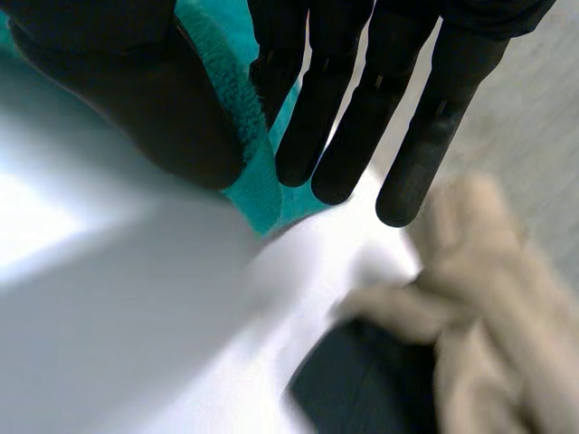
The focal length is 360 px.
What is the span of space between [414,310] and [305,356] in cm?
7.3

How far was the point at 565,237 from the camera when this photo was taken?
0.488m

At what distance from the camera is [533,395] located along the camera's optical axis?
14.8cm

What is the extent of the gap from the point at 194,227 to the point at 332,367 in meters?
0.124

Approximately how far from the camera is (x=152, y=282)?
0.655 feet

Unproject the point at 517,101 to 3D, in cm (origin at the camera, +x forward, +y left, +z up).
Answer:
(47.1, -30.8, 15.0)

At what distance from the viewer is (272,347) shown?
0.698 feet

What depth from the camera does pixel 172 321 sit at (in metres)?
0.193

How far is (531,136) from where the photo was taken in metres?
0.474

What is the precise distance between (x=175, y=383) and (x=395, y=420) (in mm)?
112

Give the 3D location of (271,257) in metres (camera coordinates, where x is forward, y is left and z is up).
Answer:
(0.269, 0.011, -0.033)

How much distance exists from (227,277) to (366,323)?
95 mm

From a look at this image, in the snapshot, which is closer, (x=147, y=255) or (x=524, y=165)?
(x=147, y=255)

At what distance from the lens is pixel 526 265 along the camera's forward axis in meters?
0.183

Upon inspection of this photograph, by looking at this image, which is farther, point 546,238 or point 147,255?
point 546,238

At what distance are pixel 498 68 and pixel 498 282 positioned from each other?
409 mm

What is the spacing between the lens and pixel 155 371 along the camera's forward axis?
17.4 centimetres

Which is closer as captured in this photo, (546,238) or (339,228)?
(339,228)

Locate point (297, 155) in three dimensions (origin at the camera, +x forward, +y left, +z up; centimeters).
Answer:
(13.5, -0.4, 2.2)

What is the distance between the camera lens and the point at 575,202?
1.548ft

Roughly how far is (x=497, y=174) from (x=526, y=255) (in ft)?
1.210

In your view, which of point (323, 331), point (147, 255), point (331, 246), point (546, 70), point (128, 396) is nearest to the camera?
point (128, 396)

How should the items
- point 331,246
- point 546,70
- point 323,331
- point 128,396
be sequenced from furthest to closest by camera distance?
1. point 546,70
2. point 331,246
3. point 323,331
4. point 128,396
